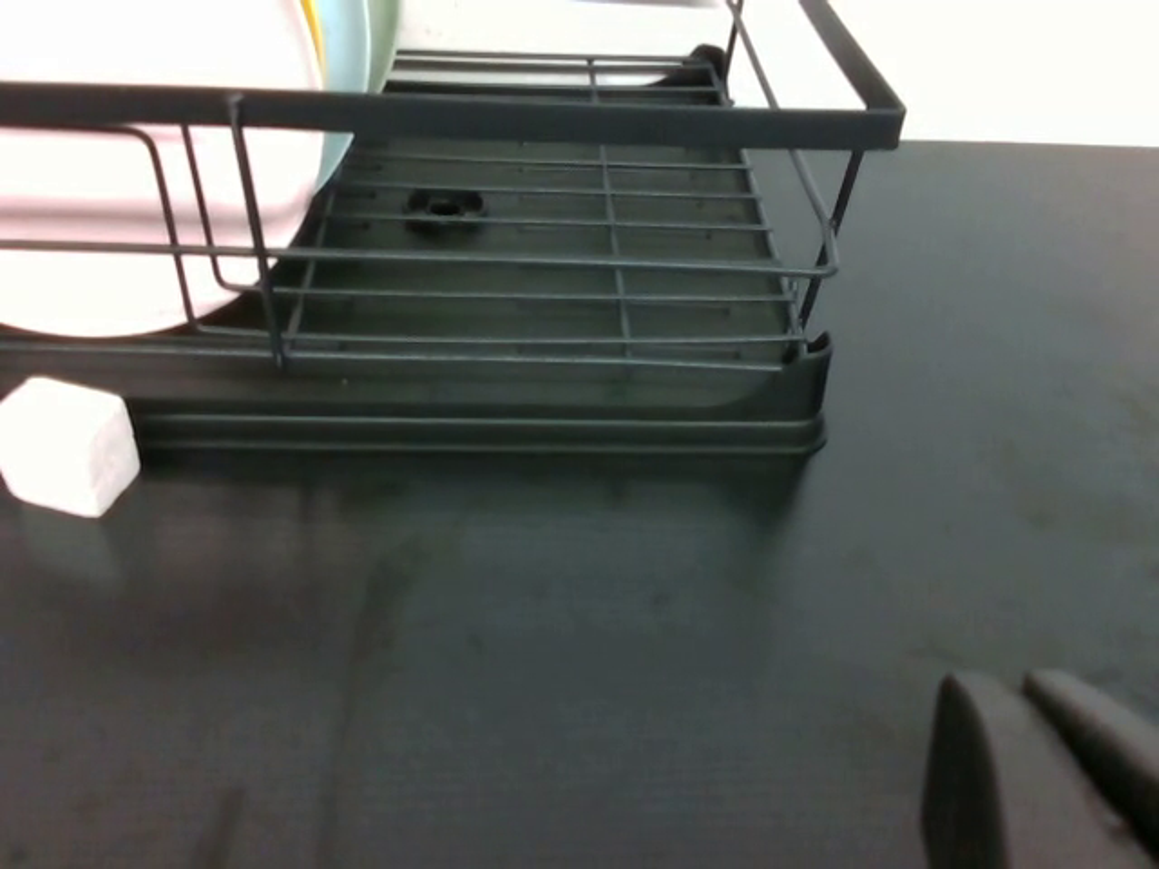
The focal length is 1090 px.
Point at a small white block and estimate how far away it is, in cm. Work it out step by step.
Location: (69, 460)
Edges: (53, 510), (81, 386)
Size in pixels = sqrt((81 - 53)^2 + (510 - 386)^2) = 127 px
True size ≈ 4.3 cm
Depth = focal length * true size / size in pixels = 1090 * 4.3 / 127 = 36.9 cm
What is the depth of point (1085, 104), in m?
0.696
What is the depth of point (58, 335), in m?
0.428
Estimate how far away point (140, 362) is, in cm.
41.9
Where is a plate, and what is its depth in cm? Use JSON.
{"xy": [69, 185], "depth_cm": 42.9}
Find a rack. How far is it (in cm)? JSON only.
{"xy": [529, 267], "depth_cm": 49.4}
